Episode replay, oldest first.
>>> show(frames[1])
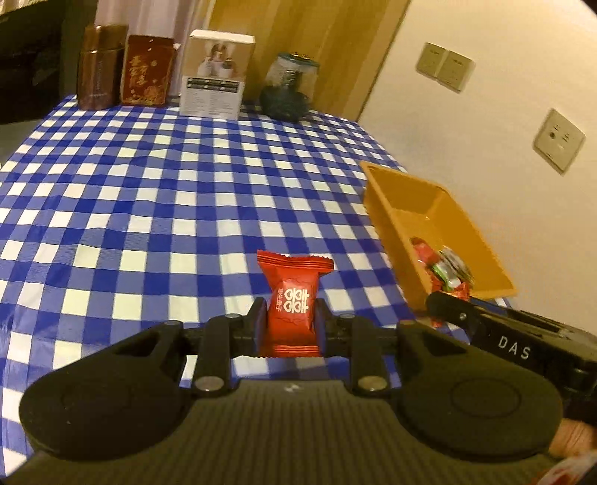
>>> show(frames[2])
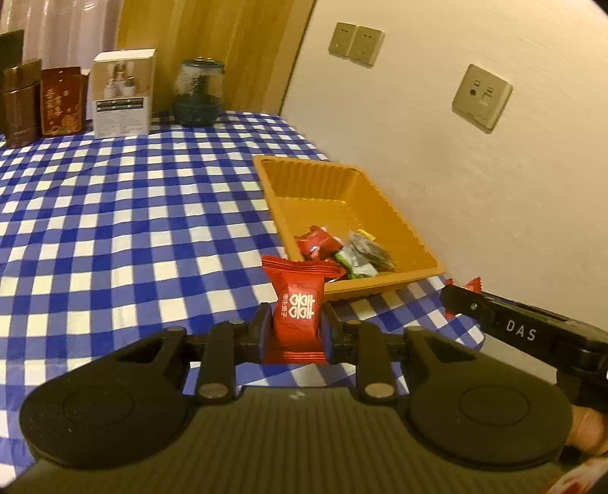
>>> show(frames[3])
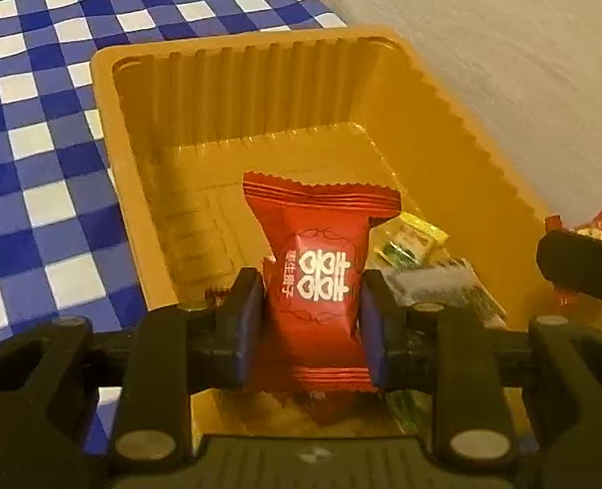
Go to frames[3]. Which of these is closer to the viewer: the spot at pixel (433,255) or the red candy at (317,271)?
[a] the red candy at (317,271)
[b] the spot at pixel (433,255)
[a] the red candy at (317,271)
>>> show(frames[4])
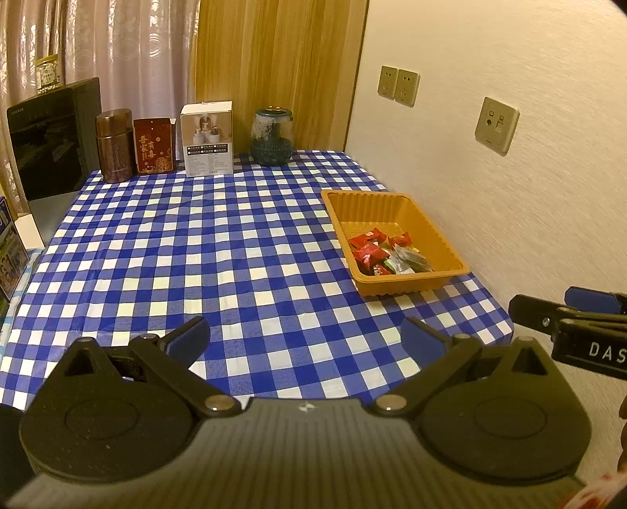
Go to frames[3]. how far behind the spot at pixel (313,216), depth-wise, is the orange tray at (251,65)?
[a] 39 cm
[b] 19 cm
[b] 19 cm
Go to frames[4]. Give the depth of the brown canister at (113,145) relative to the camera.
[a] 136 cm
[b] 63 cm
[b] 63 cm
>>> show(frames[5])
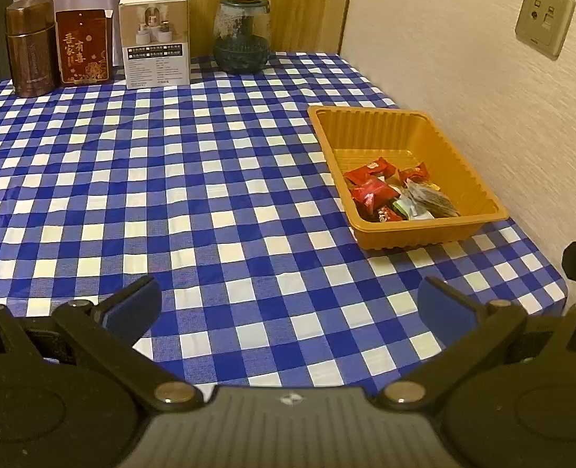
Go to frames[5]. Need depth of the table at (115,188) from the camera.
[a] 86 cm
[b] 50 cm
[b] 50 cm
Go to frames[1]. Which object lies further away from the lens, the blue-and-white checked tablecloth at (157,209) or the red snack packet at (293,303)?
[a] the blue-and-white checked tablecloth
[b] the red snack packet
[a] the blue-and-white checked tablecloth
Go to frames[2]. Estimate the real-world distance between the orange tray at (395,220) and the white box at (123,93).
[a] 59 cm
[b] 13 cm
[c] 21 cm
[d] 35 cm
[a] 59 cm
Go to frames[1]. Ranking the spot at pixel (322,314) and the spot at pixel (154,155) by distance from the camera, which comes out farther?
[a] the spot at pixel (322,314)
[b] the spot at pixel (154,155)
[b] the spot at pixel (154,155)
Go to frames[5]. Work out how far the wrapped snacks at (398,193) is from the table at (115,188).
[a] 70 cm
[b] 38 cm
[b] 38 cm
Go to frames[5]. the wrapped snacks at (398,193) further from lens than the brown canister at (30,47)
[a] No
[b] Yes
[a] No
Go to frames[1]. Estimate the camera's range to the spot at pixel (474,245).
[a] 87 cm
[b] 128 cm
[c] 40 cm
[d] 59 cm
[c] 40 cm
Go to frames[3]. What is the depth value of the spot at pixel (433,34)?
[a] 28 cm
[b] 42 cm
[b] 42 cm
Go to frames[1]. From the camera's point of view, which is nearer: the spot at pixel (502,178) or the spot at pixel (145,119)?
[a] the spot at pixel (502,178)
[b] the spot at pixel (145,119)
[a] the spot at pixel (502,178)
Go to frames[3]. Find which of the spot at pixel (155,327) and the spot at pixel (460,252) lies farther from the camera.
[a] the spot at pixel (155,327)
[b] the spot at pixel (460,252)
[b] the spot at pixel (460,252)
